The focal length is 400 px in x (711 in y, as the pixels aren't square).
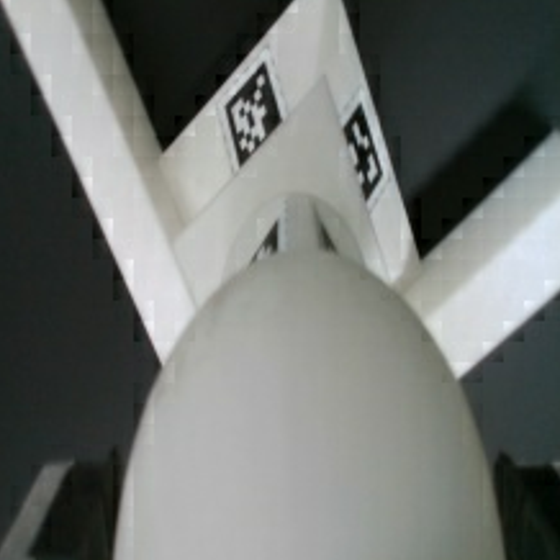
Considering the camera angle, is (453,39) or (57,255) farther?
(57,255)

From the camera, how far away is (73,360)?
0.206 m

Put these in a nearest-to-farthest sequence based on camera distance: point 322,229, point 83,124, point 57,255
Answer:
point 322,229, point 83,124, point 57,255

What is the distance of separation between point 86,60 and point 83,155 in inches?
0.78

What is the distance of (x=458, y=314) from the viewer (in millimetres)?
163

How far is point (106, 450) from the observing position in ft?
0.706

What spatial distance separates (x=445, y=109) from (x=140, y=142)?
13.1 centimetres

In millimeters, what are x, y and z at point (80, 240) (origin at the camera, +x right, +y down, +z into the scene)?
(-94, -11, 194)

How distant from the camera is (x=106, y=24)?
0.171m

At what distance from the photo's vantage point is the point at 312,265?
5.2 cm

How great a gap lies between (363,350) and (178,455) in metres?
0.024

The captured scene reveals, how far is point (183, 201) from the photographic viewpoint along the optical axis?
0.177 m

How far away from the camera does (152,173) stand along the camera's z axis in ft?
0.552

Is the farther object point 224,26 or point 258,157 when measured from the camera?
point 224,26

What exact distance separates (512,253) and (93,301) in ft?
0.612

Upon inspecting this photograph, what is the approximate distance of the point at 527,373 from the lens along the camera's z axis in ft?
0.660

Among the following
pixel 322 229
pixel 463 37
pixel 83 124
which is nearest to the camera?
pixel 322 229

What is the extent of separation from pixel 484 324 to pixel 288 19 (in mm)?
104

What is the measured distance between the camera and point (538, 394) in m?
0.203

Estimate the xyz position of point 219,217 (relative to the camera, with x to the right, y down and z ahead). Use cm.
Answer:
(-1.9, -1.1, 12.5)

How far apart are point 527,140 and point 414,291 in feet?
0.205

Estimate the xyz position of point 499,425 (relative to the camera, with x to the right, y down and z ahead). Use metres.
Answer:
(0.112, 0.042, 0.207)
